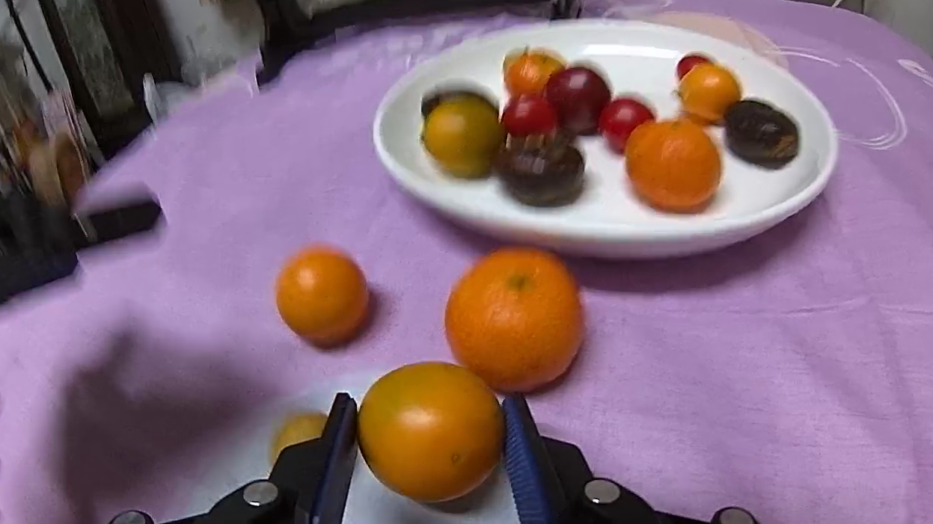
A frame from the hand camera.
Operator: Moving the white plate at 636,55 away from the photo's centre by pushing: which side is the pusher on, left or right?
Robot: left
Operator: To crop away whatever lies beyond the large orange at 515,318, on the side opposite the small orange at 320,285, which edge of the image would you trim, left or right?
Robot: right
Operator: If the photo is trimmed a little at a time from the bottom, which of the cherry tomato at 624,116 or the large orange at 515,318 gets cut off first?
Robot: the large orange
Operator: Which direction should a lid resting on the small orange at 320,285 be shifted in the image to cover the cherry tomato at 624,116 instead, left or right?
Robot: right
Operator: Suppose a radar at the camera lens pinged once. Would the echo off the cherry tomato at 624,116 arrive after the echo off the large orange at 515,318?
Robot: yes
